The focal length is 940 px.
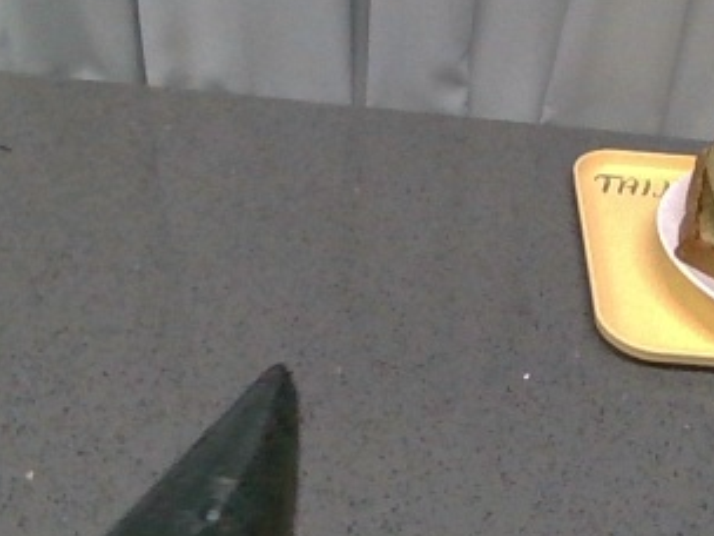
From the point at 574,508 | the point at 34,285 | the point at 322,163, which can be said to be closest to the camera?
the point at 574,508

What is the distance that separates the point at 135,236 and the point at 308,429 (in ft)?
0.680

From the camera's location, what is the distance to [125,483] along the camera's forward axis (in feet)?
1.455

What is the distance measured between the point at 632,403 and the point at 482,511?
11.4 cm

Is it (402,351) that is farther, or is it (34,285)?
(34,285)

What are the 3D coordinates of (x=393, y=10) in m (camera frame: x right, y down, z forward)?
(0.028, -0.196, 0.708)

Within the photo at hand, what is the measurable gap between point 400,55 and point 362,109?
0.190 feet

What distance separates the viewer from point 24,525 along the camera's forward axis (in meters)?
0.424

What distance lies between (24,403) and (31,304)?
8.2 centimetres

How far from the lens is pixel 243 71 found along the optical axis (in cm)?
77.1

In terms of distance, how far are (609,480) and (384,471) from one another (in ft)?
0.352

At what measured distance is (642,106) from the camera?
2.369 feet

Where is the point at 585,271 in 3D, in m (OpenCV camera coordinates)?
(0.146, 0.002, 0.590)

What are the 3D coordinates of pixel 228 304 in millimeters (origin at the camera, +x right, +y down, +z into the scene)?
(-73, 21, 553)

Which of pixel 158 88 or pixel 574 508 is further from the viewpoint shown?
pixel 158 88

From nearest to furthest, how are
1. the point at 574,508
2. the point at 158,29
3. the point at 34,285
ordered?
the point at 574,508
the point at 34,285
the point at 158,29

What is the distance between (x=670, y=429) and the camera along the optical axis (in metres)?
0.473

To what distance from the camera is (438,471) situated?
44.9cm

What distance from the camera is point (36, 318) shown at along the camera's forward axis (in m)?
0.541

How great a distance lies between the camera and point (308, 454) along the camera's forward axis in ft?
1.503

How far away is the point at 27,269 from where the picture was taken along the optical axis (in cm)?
57.9

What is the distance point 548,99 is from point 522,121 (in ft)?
0.099

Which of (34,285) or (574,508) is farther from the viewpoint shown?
(34,285)
